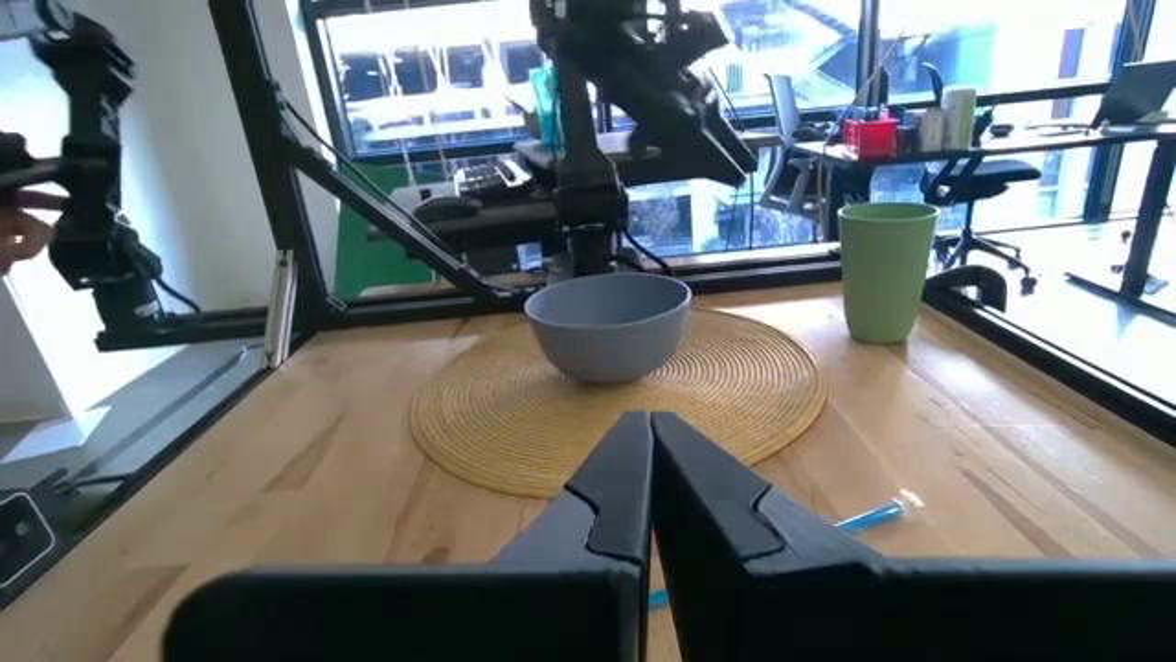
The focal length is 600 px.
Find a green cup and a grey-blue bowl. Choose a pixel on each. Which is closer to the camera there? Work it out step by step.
Green cup: pixel (888, 228), depth ≈ 52.1 cm
Grey-blue bowl: pixel (590, 309), depth ≈ 58.6 cm
Compare the depths: 52.1 < 58.6
Answer: green cup
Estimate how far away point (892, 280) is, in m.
0.540
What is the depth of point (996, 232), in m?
3.561
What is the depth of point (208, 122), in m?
2.891
